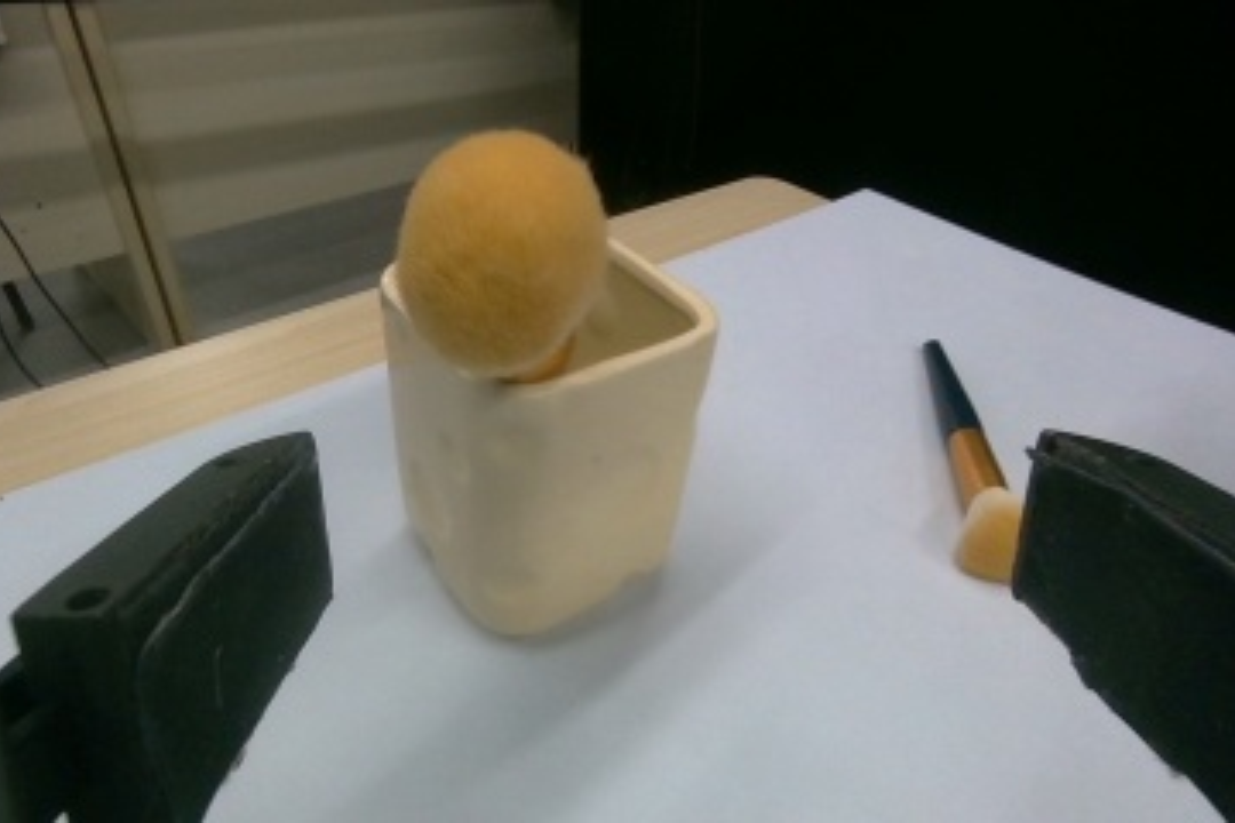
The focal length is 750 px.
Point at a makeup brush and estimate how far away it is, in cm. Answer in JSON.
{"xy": [506, 224], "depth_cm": 13.3}
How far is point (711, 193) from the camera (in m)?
0.633
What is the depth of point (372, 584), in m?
0.265
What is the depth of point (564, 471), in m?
0.202
